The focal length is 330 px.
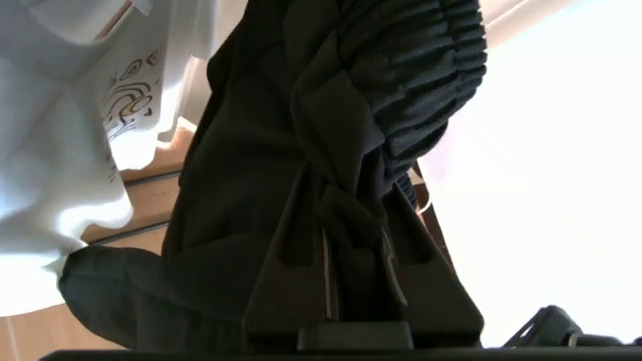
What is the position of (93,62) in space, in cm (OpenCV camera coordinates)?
(-17.6, -9.4, 25.3)

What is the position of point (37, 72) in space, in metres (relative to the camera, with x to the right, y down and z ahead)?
(-0.165, -0.064, 0.190)

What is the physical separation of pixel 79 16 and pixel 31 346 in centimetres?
108.2

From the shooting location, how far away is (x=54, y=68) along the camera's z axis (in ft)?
0.673

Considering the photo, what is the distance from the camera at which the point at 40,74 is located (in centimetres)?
19.4

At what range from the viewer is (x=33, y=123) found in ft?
0.683

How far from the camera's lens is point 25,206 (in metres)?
0.248

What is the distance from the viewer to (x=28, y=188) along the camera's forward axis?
0.239m

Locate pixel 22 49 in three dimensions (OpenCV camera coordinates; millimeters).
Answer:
(-157, -70, 172)

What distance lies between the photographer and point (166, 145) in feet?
3.985

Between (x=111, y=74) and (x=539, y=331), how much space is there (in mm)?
745

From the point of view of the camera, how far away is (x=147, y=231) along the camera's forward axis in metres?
1.105

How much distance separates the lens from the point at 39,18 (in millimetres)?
181

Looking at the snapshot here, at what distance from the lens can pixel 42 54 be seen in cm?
18.8
